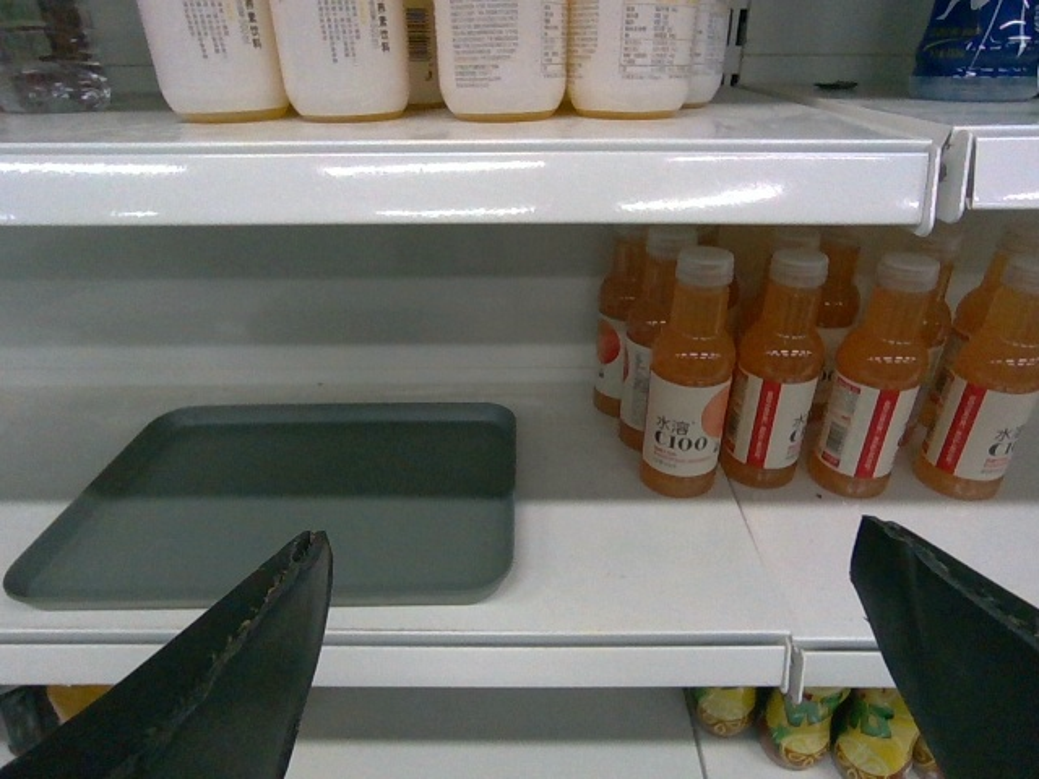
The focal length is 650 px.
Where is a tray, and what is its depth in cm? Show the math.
Pixel: (135, 544)
Edge pixels: (68, 507), (512, 502)
Apparent size = √((512 - 68)² + (507 - 502)²) = 444 px
True size ≈ 35.0 cm
Distance = focal length · true size / apparent size = 650 · 35.0 / 444 = 51.2 cm
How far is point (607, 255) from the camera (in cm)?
62.3
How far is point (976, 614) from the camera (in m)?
0.078
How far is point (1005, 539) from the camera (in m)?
0.488
